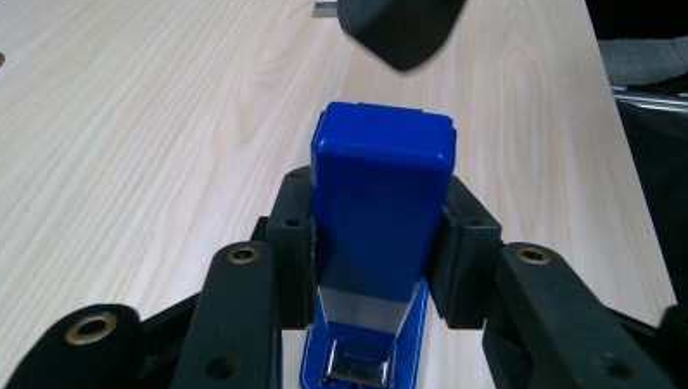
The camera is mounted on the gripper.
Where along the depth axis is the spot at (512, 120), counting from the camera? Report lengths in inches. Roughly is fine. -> 10
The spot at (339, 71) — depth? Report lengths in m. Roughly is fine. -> 0.29
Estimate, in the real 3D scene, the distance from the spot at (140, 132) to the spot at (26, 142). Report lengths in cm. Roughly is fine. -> 8
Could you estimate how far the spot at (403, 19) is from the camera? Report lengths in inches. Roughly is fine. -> 3
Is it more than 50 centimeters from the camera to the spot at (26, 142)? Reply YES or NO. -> NO
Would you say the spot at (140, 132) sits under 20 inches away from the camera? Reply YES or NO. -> YES
